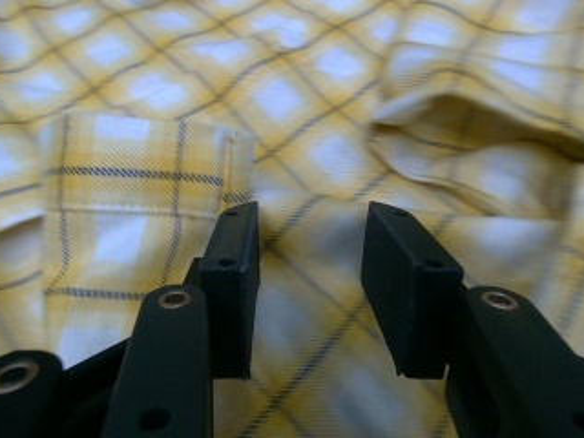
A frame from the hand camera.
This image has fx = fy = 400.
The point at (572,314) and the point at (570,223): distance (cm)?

Estimated: 2.3 cm.

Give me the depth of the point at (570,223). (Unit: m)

Around 0.104 m.

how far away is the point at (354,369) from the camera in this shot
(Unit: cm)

The depth is 9.8 cm.

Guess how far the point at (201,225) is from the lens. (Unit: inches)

Roughly 3.9 in from the viewpoint.

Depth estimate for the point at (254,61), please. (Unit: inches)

Estimated at 5.6 in.

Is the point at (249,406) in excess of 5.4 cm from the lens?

Yes.

